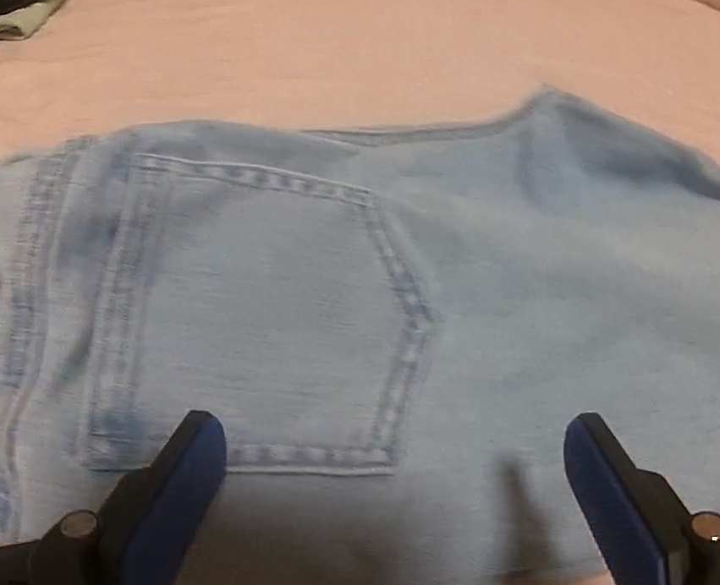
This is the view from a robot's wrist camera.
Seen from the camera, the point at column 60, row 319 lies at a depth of 12.0 cm.
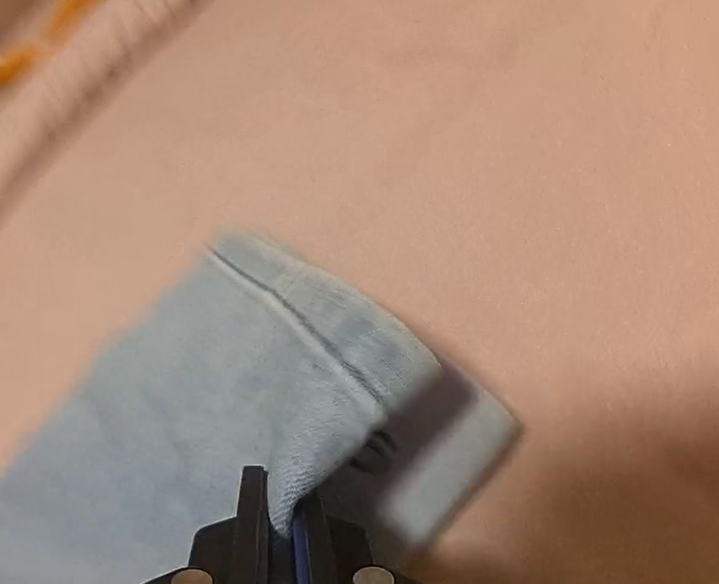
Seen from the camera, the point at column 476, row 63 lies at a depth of 20.6 cm.
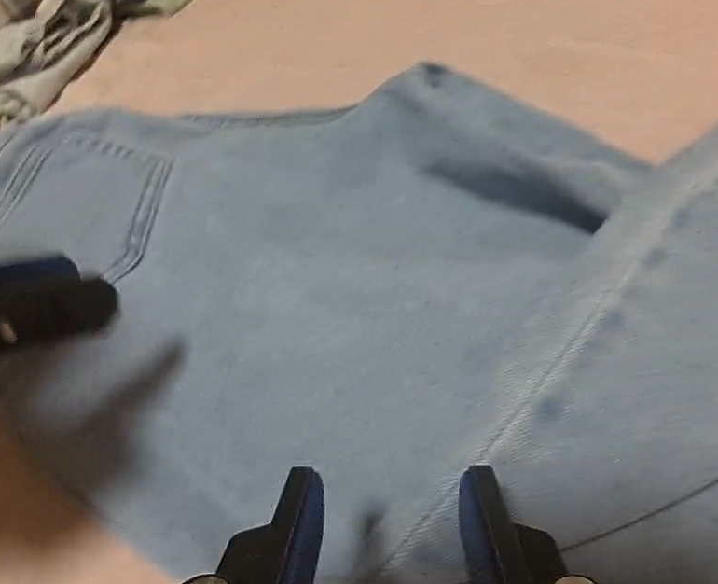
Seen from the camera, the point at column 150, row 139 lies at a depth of 26.3 cm.
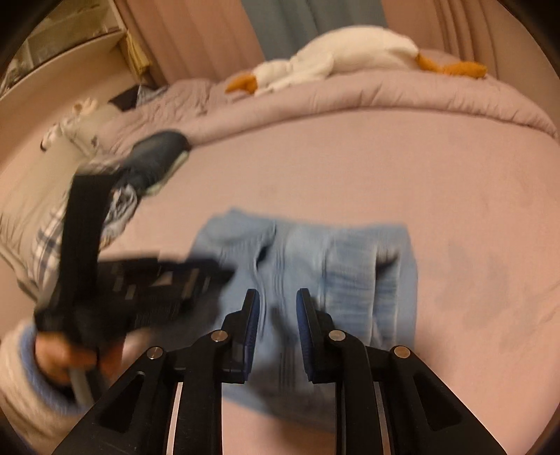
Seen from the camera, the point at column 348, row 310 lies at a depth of 12.1 cm.
